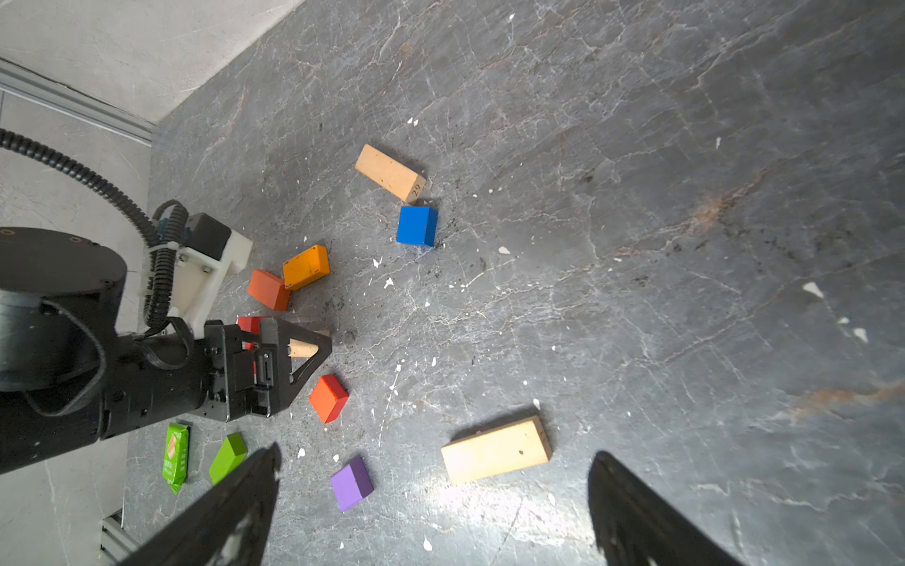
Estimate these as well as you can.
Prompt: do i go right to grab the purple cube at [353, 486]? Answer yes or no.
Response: no

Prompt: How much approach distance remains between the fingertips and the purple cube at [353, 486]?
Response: Approximately 11.1 cm.

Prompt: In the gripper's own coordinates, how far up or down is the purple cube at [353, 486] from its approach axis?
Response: 18.3 cm down.

